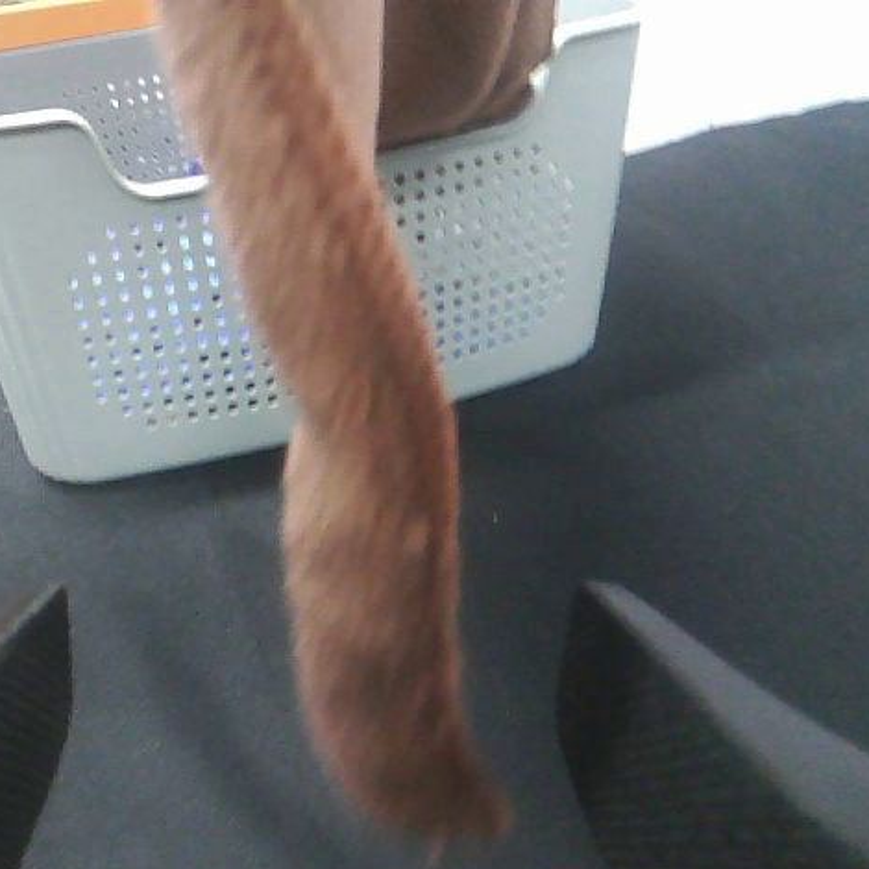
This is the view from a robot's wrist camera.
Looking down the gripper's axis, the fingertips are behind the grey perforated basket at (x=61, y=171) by 0.205 m.
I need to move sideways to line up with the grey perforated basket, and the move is 0.077 m to the left.
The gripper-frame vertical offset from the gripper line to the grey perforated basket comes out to 0.038 m up.
